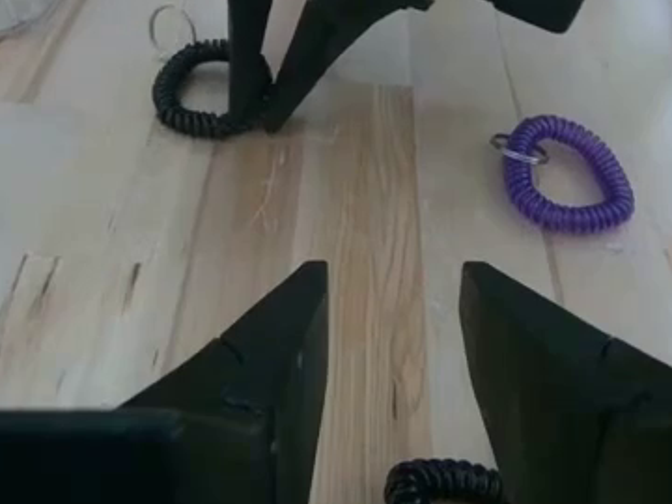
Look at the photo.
**Question:** Going to the purple spring keychain at (x=590, y=219) and then back again, does the gripper move rightward first, in the camera's view?
**Answer:** yes

**Question:** If your gaze crosses the photo side to side and lands on the purple spring keychain at (x=590, y=219) later than the black coil at (x=424, y=480), which edge is it heading toward, left or right?
**Answer:** right

